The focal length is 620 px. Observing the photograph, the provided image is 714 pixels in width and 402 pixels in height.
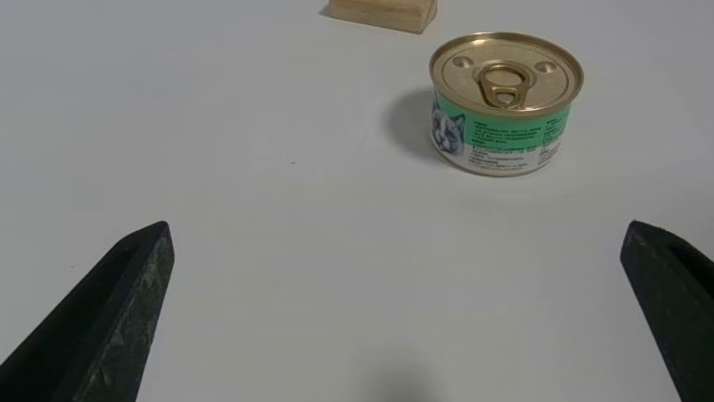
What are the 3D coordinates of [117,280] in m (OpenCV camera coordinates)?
(-0.045, 0.015, 0.114)

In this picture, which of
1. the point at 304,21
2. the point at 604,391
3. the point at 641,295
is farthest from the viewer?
the point at 304,21

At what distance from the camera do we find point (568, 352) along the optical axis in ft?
0.82

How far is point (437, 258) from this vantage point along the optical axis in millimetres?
290

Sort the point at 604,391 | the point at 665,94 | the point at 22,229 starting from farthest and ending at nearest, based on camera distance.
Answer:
the point at 665,94 > the point at 22,229 > the point at 604,391

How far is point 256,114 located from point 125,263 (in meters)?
0.27

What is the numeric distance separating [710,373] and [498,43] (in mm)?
262

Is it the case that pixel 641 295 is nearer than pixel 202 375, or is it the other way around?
pixel 641 295

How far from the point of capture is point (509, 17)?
1.515 feet

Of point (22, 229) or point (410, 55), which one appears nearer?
point (22, 229)

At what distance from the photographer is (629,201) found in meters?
0.31

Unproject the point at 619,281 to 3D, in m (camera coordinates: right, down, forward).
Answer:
(0.117, 0.036, 0.276)

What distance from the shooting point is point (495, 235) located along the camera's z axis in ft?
0.98

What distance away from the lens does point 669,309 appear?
0.12 metres

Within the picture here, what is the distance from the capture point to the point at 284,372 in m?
0.24

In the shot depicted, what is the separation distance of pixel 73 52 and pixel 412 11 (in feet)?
0.79

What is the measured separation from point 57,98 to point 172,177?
0.12 metres

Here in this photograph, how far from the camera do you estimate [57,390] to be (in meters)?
0.09

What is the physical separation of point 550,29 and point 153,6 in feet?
0.98

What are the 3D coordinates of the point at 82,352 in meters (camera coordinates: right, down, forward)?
(-0.043, 0.024, 0.093)

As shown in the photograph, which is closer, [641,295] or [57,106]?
[641,295]

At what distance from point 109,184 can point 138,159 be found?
2.4 centimetres

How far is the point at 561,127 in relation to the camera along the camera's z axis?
0.32 meters
